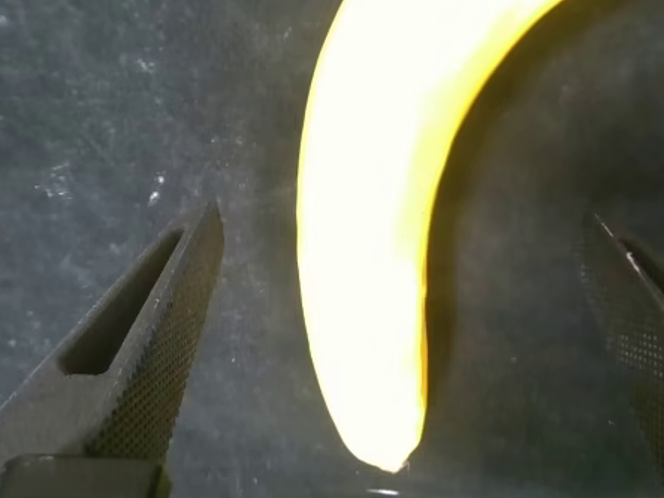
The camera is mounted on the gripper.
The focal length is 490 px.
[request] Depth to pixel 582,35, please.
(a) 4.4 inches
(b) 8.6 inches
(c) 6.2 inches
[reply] a
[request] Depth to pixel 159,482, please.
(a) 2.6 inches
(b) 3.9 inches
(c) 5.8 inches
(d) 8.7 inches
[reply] a
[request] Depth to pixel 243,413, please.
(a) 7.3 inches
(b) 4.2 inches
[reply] a
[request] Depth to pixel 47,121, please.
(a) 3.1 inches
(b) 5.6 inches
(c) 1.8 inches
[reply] b
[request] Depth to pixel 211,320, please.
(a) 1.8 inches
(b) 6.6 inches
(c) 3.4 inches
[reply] b
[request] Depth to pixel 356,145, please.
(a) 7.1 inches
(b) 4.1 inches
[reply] b
